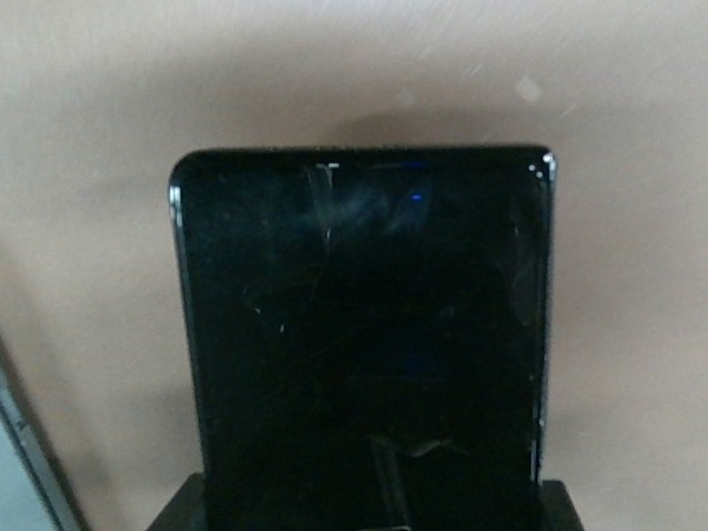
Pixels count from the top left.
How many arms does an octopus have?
Eight arms.
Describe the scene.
A glossy black object with rounded top corners stands out against a plain, beige-brown surface. Its shiny face shows reflections and faint marks. Dark parts show at the bottom edge, and a pale bluish-grey area with a darker edge is in the lower left corner.
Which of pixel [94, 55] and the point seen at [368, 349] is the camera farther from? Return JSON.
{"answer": "pixel [94, 55]"}
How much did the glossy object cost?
Can't tell from the photo.
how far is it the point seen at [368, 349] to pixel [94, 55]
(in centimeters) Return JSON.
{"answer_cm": 9.0}
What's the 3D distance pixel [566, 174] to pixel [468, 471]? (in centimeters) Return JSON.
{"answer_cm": 7.3}
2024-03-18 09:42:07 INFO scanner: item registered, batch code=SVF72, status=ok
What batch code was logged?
The logged batch code is SVF72.
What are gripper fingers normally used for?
They are normally used for grasping and holding objects.
